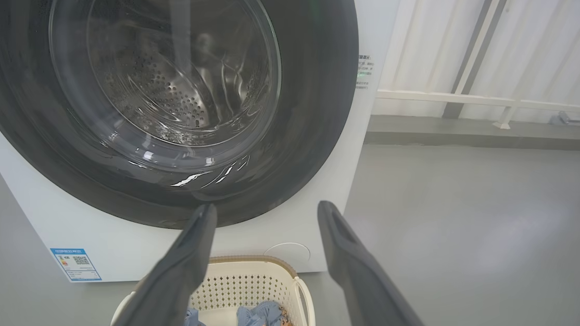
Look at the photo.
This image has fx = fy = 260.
[request] In this picture, how far from the camera is the surface at (42, 64)? Report lengths in millimeters. Tell me briefly.
[reply] Somewhere near 281mm.
[request] does the basket located at (254, 274) sit closer to the lens than the door located at (160, 87) does
[reply] no
[request] Judging from the image, how far is the door located at (160, 87) from the basket located at (254, 274)? Report lengths in millimeters. Tell me briefly.
[reply] My estimate is 377mm.
[request] the depth at the surface at (406, 72)? Report lengths in millimeters. Tell me briefly.
[reply] 1260mm.
[request] How much distance separates the camera from the surface at (239, 36)? Report lengths in millimeters. Tell me briefly.
[reply] 327mm from the camera.
[request] How far back from the lens is the surface at (445, 82)? Report lengths in millimeters. Tell me briefly.
[reply] Maybe 1310mm.
[request] Please report the distance between the lens and the surface at (540, 66). Report lengths in millimeters. Tell me briefly.
[reply] 1203mm.
[request] Distance from camera to the surface at (174, 155): does it exceed 300mm?
[reply] yes
